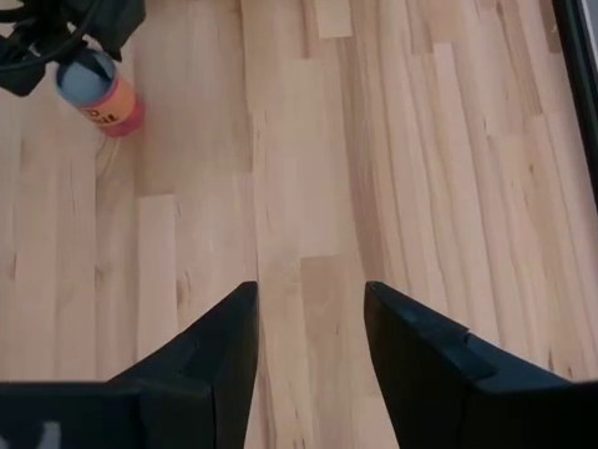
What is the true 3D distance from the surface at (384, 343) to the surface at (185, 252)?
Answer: about 38.9cm
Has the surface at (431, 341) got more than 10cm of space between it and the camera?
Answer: no
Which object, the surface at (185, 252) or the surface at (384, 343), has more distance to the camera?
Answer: the surface at (185, 252)
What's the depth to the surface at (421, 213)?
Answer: about 47.0cm
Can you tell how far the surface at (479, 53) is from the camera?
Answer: about 50.9cm
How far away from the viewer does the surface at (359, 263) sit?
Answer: about 45.8cm
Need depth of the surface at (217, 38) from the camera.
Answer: about 50.1cm
